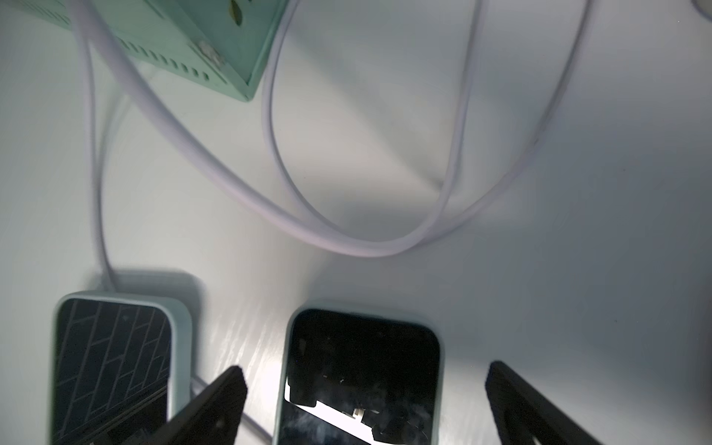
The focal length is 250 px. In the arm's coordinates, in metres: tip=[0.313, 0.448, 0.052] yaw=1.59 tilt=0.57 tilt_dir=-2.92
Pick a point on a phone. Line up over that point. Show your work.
Phone: pixel (359, 393)
Going straight down, the gripper lands at: (367, 347)
Offset right in the picture ≈ -0.004 m
Offset up in the picture ≈ -0.021 m
Picture right, in the arm's axes = (cos(yaw), sin(yaw)) = (cos(1.59), sin(1.59)) = (-0.019, 1.000)
Picture up, in the arm's axes = (-sin(yaw), cos(yaw)) = (-1.000, -0.019)
Move = offset right * picture right + offset up * picture up = -0.004 * (-0.019, 1.000) + (-0.021) * (-1.000, -0.019) = (0.021, -0.004) m
Target = tip + move = (0.313, 0.448) + (0.021, -0.004) = (0.334, 0.444) m
Length of the move = sqrt(0.021^2 + (-0.004)^2) = 0.021 m
Lined up before the move (within 0.02 m)? 0.021 >= 0.02, so no
